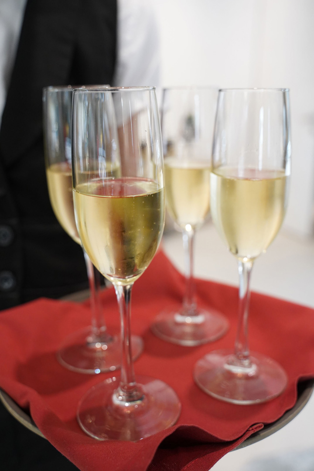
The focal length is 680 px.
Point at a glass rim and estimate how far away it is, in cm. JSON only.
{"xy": [112, 89], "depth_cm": 40.2}
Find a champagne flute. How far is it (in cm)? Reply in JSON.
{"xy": [120, 242], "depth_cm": 41.6}
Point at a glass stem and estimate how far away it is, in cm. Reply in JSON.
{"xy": [127, 360], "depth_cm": 47.2}
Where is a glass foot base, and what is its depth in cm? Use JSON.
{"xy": [129, 413], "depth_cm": 46.7}
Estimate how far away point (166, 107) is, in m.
0.573
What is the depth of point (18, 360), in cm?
52.4
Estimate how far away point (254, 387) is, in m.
0.495
